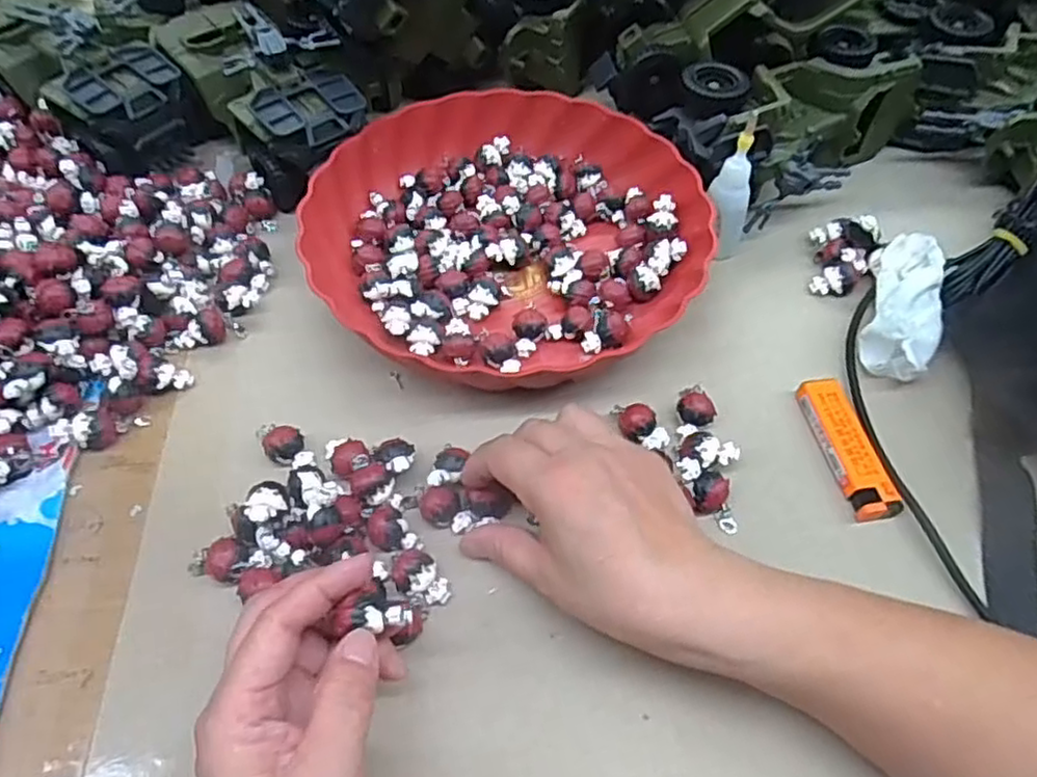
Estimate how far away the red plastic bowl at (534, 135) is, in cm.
45.4
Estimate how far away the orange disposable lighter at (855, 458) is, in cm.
37.4
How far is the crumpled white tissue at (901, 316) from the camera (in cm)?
42.2
